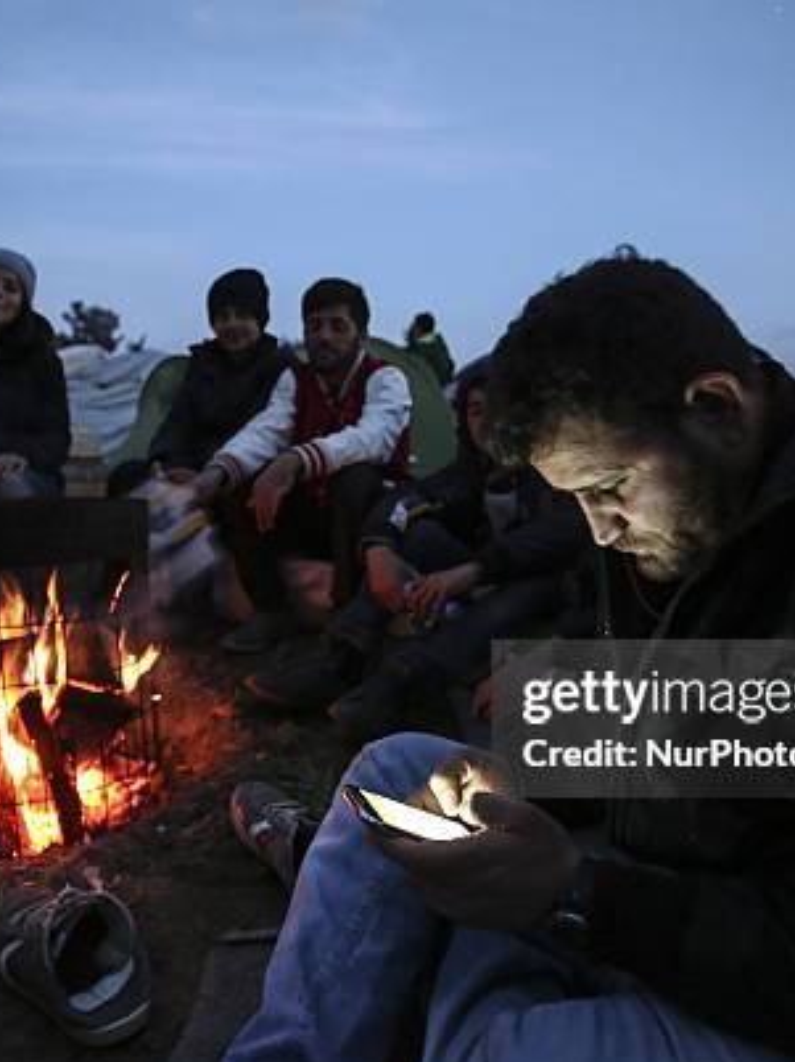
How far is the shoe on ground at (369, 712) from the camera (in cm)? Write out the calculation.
Edge pixels: (336, 734), (410, 678)
True span ~ 33.7 cm
Apparent span = sqrt((410 - 336)**2 + (734 - 678)**2) = 93 px
Focal length ~ 910 px
Depth = focal length * true span / apparent span = 910 * 33.7 / 93 = 329.8 cm
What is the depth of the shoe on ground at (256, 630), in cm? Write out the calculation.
Edge pixels: (231, 653), (287, 612)
True span ~ 33.8 cm
Apparent span = sqrt((287 - 231)**2 + (653 - 612)**2) = 69 px
Depth = focal length * true span / apparent span = 910 * 33.8 / 69 = 445.8 cm
